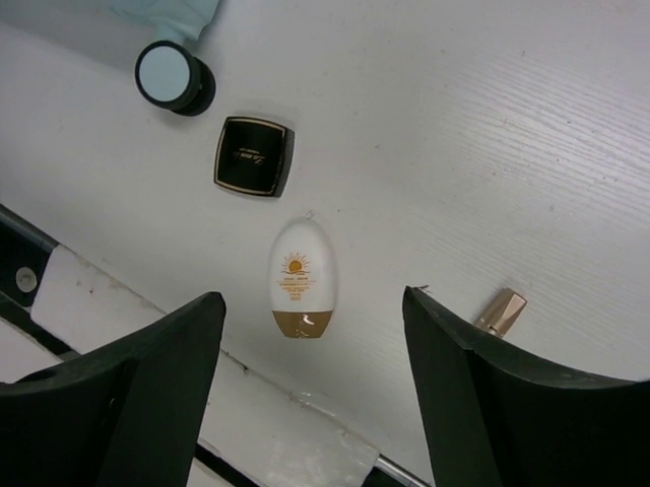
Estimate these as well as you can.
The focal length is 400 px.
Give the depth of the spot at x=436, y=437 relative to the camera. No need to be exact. The camera is 10 centimeters from the spot at x=436, y=437.
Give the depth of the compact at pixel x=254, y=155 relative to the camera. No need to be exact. The camera is 35 centimeters from the compact at pixel x=254, y=155.
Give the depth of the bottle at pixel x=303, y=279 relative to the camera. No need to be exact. The camera is 34 centimeters from the bottle at pixel x=303, y=279.
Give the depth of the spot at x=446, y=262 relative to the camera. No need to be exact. The camera is 33 centimeters from the spot at x=446, y=262.
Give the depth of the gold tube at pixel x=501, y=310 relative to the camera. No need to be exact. The camera is 31 centimeters from the gold tube at pixel x=501, y=310.
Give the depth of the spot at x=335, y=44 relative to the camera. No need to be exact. The camera is 34 centimeters from the spot at x=335, y=44.
